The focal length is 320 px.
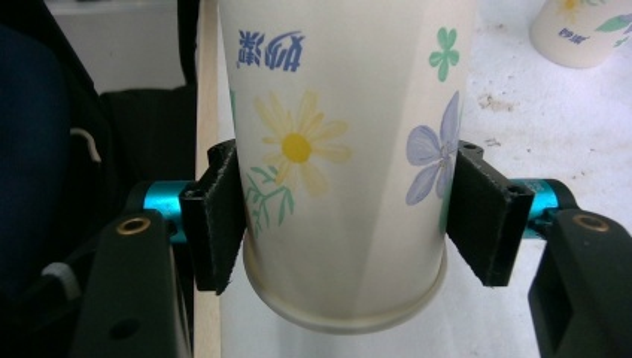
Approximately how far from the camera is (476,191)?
0.086 m

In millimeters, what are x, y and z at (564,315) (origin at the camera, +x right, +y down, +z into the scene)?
(50, 27, 64)

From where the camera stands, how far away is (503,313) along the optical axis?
0.489ft

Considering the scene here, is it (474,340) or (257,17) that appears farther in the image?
(474,340)

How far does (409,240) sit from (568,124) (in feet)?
0.598

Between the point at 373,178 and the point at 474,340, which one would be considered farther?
the point at 474,340

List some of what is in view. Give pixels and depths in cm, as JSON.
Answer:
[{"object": "cup", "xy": [343, 142], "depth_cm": 7.0}]

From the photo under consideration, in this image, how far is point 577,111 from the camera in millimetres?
202

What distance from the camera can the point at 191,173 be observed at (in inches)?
12.10

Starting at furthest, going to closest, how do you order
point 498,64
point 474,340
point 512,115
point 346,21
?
point 498,64, point 512,115, point 474,340, point 346,21

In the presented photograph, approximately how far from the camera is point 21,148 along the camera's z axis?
211 millimetres

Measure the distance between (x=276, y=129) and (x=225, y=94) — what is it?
6.02 inches

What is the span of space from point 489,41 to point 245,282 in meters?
0.232

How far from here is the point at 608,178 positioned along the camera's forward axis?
0.592 feet

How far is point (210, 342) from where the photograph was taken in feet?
0.477

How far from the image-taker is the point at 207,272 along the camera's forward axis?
7.9cm

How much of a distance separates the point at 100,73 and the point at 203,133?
1.081 m

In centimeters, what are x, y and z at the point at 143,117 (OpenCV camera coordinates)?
(-17.4, -6.4, 32.8)
